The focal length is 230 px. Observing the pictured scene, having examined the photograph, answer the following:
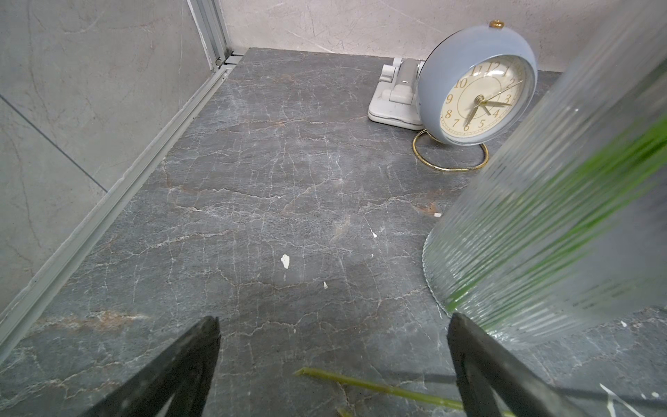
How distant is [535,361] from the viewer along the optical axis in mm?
139

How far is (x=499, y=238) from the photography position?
11.1 cm

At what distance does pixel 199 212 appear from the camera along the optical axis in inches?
7.81

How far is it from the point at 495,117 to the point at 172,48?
419 millimetres

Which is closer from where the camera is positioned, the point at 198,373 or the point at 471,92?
the point at 198,373

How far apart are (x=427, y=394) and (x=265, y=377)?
0.092 metres

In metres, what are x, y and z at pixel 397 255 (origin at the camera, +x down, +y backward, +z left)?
(0.039, -0.177, -0.049)

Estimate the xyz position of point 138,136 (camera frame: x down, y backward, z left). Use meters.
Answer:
(-0.077, -0.300, 0.251)

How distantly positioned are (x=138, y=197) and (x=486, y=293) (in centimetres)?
27.3

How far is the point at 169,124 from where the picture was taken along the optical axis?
0.342 meters

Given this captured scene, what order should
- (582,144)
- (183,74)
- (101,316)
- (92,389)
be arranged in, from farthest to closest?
1. (183,74)
2. (101,316)
3. (92,389)
4. (582,144)

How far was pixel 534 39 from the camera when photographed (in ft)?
1.146

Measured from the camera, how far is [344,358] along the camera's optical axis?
0.139 meters

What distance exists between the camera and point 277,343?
144mm

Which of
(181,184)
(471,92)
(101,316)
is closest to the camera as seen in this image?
(101,316)

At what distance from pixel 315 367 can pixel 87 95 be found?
32.7 cm

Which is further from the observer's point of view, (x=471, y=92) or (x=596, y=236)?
(x=471, y=92)

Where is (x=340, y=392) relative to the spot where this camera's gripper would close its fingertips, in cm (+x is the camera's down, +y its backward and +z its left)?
(5.0, -3.5, -0.4)

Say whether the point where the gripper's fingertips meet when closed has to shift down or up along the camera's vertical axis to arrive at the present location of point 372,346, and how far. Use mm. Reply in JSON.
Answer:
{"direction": "down", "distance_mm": 34}

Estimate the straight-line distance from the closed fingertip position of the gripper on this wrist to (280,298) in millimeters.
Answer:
74

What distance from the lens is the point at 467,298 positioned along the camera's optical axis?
0.444 ft

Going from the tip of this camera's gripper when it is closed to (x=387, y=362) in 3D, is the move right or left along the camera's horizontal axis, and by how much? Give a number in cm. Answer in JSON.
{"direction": "right", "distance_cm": 3.2}

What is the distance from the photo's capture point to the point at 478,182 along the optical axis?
0.124 meters

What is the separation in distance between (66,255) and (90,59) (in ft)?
0.611

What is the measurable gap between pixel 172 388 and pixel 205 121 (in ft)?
0.863

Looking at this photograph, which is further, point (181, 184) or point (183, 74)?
point (183, 74)

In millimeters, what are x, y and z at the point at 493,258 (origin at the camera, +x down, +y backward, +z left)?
(27, -115, -79)
